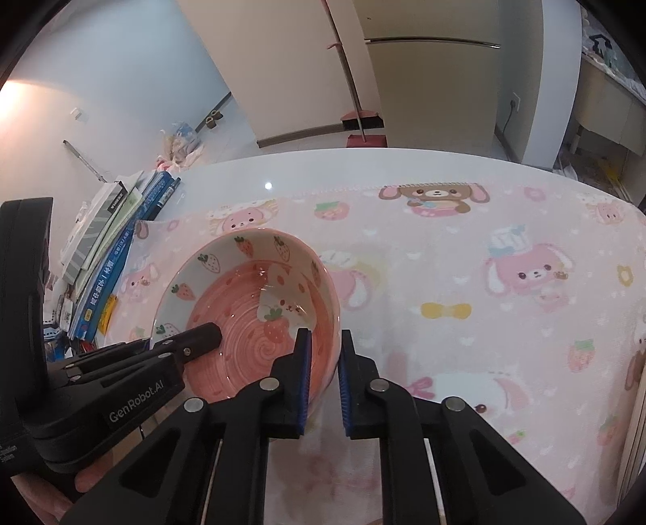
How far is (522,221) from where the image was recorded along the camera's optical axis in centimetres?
15.6

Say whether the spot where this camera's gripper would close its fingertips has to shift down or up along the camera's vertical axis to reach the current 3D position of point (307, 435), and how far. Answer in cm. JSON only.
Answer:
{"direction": "down", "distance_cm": 6.8}

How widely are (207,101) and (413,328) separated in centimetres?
345.9

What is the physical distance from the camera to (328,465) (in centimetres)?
12.1

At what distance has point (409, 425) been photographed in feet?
0.189

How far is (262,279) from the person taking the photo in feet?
0.553

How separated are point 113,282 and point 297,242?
0.327m

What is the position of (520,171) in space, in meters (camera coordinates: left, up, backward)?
(-0.202, 0.102, -0.177)

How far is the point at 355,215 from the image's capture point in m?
0.203

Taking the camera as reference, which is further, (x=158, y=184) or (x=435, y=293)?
(x=158, y=184)

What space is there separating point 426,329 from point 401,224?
85 mm

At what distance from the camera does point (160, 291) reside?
23.1 cm

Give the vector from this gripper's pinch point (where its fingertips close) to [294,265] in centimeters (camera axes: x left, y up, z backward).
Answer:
(1.7, 4.0, -1.6)

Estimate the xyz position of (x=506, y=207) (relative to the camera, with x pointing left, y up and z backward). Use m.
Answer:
(-0.159, 0.055, -0.166)

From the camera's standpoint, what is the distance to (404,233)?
0.182m

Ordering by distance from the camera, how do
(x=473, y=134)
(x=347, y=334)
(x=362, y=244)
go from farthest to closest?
(x=473, y=134) > (x=362, y=244) > (x=347, y=334)

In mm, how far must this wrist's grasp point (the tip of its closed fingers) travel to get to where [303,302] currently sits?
39

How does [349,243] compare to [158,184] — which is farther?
[158,184]

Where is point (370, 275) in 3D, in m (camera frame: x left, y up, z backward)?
(-0.034, -0.003, -0.175)

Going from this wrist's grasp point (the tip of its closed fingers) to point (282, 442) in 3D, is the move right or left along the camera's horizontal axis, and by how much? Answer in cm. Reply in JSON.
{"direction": "left", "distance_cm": 2.8}

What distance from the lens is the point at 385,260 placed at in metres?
0.177

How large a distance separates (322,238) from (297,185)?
7.6 cm

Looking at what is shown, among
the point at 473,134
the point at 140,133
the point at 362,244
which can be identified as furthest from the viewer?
the point at 140,133

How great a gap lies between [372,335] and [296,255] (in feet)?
0.232

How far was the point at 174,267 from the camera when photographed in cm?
24.0

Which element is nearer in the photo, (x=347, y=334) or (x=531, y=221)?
(x=347, y=334)

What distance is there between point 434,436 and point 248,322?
0.144 m
